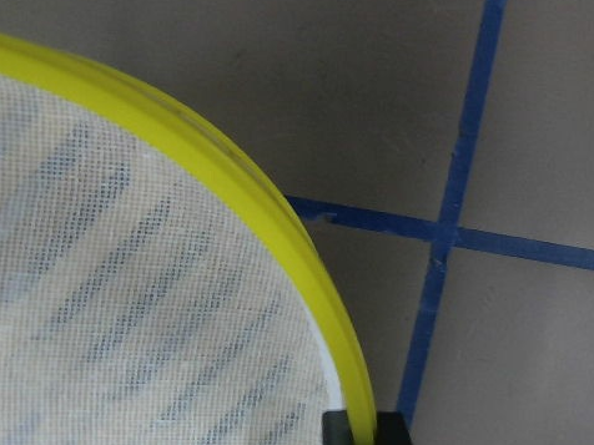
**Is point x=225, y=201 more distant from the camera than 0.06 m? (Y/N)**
Y

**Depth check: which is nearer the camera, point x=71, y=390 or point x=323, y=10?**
Point x=71, y=390

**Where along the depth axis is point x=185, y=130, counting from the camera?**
0.121 m

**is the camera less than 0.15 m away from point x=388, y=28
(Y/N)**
N

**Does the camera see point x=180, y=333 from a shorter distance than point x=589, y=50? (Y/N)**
Y

